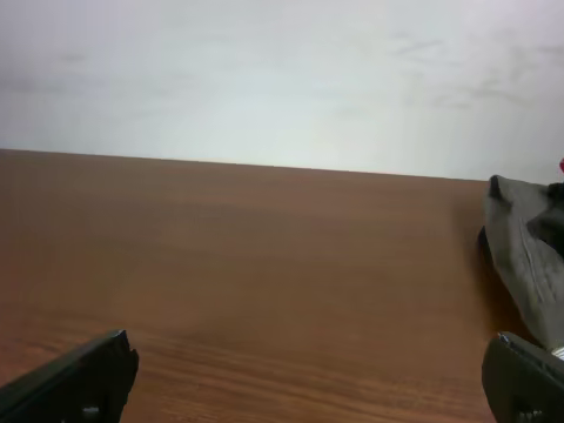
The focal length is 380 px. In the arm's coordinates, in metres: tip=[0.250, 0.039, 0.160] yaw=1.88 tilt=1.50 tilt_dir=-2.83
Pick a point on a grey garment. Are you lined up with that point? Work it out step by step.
Grey garment: at (541, 276)
Going straight down, the gripper lands: below the image
Gap right in the image: about 0.183 m
Gap up in the image: about 0.178 m
Image right, in the arm's axes = (cos(yaw), sin(yaw)) = (cos(1.88), sin(1.88)) = (-0.304, 0.953)
Image up, in the arm's axes = (-sin(yaw), cos(yaw)) = (-0.953, -0.304)
Move = gap right * image right + gap up * image up = 0.183 * (-0.304, 0.953) + 0.178 * (-0.953, -0.304) = (-0.225, 0.120) m
New position = tip + move = (0.250, 0.039) + (-0.225, 0.120) = (0.025, 0.159) m
Length of the move = sqrt((-0.225)^2 + 0.120^2) = 0.255 m
Lined up (within 0.02 m)? 0.255 >= 0.02, so no
